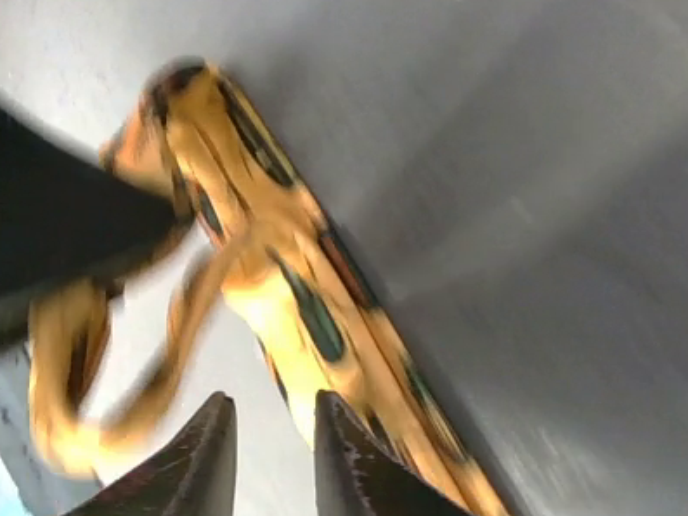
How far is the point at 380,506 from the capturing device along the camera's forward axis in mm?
83

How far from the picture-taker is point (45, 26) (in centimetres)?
20.1

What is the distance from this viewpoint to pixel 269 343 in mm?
157

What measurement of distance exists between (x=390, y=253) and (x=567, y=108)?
46 millimetres

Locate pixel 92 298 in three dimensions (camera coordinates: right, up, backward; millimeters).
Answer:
(-47, -8, -125)

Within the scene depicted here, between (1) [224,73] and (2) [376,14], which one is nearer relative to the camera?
(2) [376,14]

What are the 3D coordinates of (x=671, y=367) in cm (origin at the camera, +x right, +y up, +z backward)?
(5.1, -1.7, -10.8)

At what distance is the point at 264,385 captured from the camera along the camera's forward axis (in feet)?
0.603

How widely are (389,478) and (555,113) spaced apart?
6.0cm

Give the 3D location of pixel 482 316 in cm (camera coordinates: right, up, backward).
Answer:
(2.6, -1.1, -12.8)

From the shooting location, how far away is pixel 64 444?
0.122 meters

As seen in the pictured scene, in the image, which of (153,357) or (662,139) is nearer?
(662,139)

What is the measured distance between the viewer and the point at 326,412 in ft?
0.414

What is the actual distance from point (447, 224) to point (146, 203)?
0.187 feet

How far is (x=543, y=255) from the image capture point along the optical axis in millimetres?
116

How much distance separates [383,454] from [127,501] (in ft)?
0.131

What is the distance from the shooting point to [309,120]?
0.466 ft

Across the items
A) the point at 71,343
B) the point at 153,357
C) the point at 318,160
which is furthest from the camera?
the point at 153,357

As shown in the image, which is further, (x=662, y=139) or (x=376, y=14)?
(x=376, y=14)

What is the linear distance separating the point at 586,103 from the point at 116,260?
0.270 ft

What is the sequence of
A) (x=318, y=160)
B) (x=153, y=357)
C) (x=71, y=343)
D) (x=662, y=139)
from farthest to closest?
(x=153, y=357), (x=318, y=160), (x=71, y=343), (x=662, y=139)

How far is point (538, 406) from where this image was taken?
0.413ft
